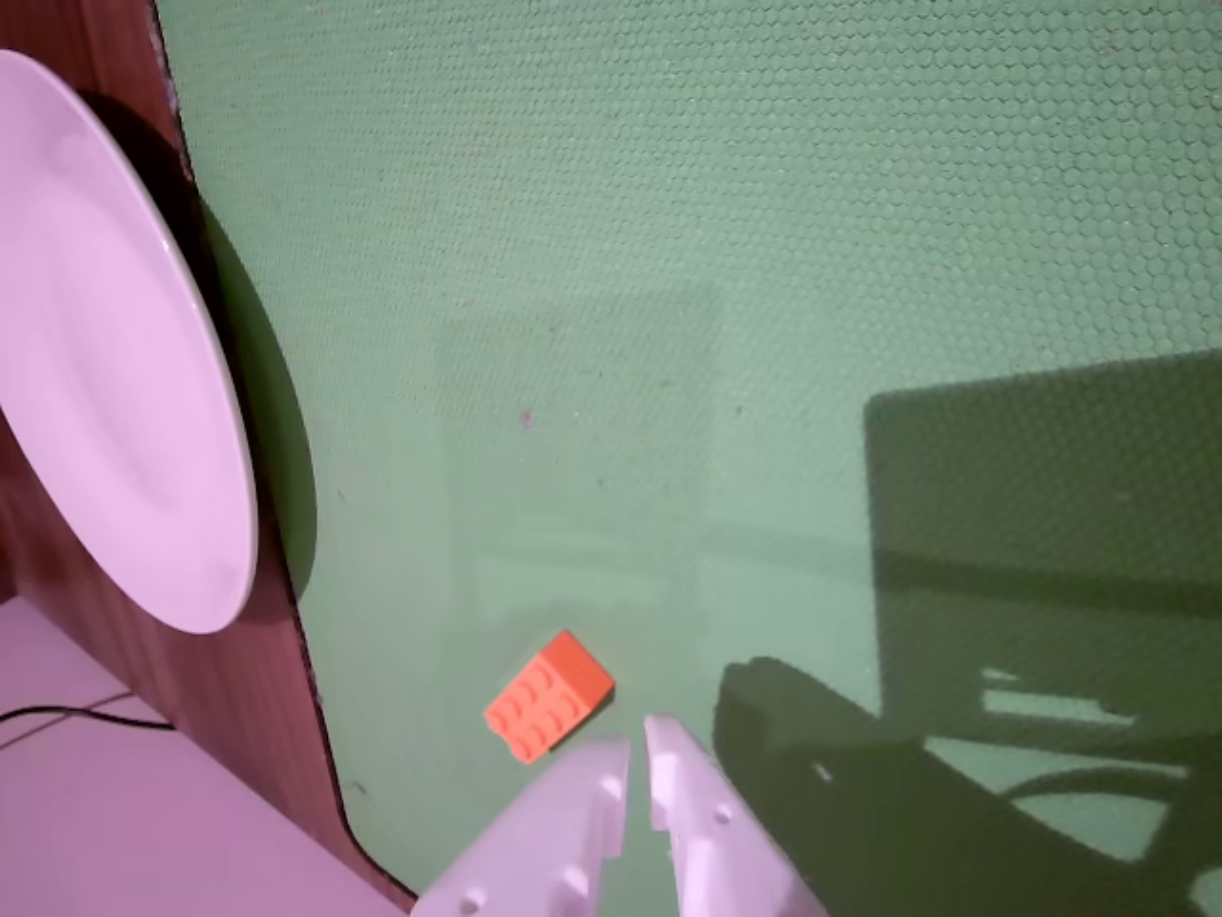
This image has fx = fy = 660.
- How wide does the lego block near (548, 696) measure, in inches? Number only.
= 0.7
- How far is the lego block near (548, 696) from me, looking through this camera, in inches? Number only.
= 6.0
